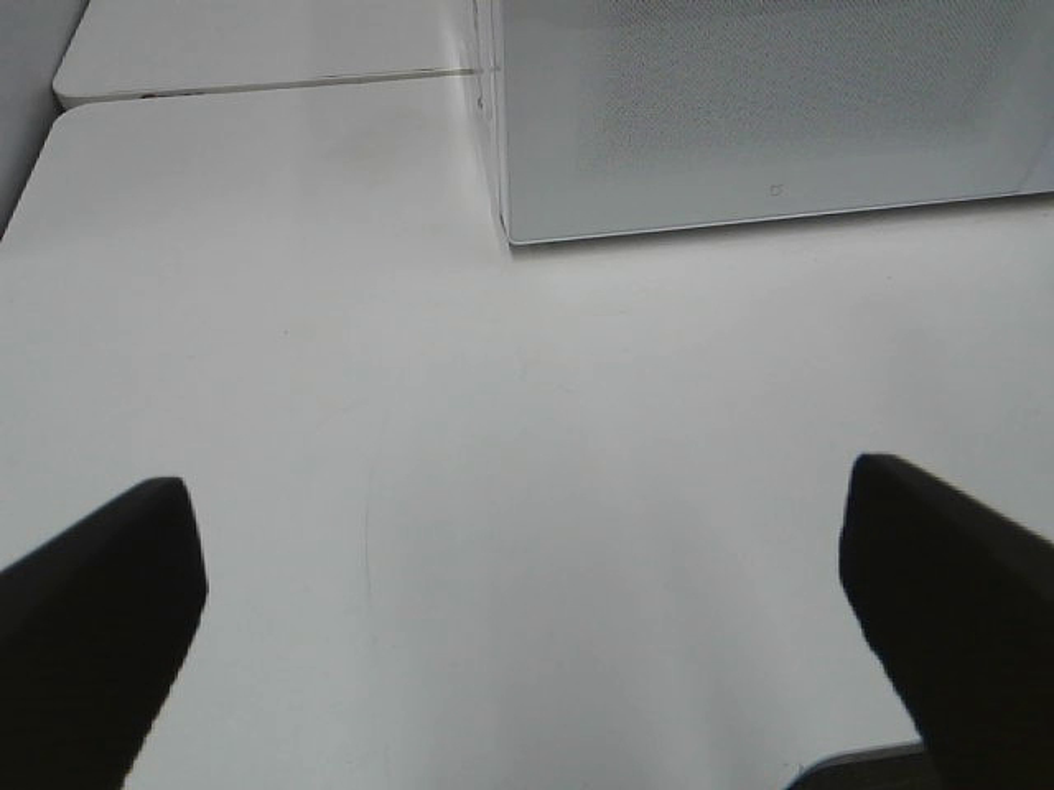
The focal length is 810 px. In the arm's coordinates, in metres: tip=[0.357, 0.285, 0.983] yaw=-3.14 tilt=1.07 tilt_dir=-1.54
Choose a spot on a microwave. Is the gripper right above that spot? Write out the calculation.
Microwave: pixel (638, 116)
Where the gripper would land: below the image
Offset right in the image ≈ 0.061 m
Offset up in the image ≈ 0.356 m
Image right, in the arm's axes = (cos(yaw), sin(yaw)) = (cos(-3.14), sin(-3.14)) = (-1.000, -0.002)
Image up, in the arm's axes = (-sin(yaw), cos(yaw)) = (0.002, -1.000)
Move = offset right × image right + offset up × image up = 0.061 × (-1.000, -0.002) + 0.356 × (0.002, -1.000) = (-0.060, -0.356) m
Target = tip + move = (0.357, 0.285) + (-0.060, -0.356) = (0.297, -0.071) m
Distance to move = √((-0.060)² + (-0.356)²) = 0.361 m
Lined up (within 0.02 m)? 0.361 ≥ 0.02, so no
